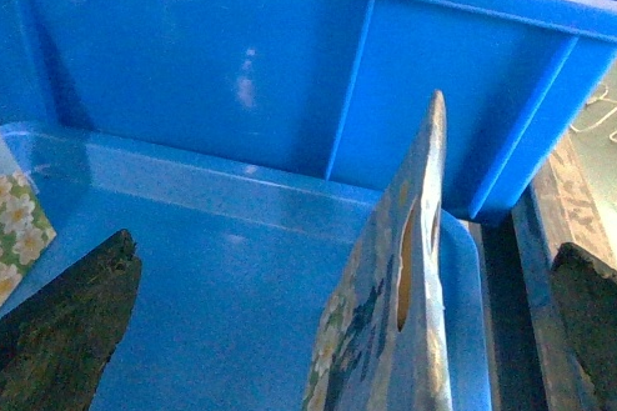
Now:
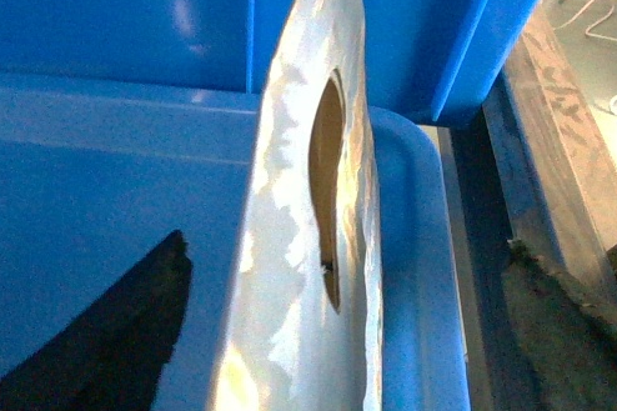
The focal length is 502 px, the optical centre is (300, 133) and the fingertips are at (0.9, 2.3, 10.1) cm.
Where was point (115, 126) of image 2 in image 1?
[209, 192]
